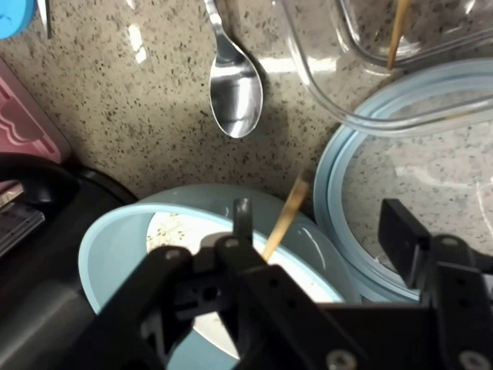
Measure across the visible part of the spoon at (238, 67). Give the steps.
True span ≈ 3.0 cm
Opposite edges: (210, 69), (255, 67)
Span in the image = √((255 − 210)² + (69 − 67)²) = 45 px
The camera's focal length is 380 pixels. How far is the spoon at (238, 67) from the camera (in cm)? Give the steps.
Depth = focal length × true span / span in the image = 380 × 3.0 / 45 = 25.3 cm
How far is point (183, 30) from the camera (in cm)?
25.1
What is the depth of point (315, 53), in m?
0.23
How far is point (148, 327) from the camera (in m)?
0.09
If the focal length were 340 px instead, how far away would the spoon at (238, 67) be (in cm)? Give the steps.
Depth = focal length × true span / span in the image = 340 × 3.0 / 45 = 22.7 cm
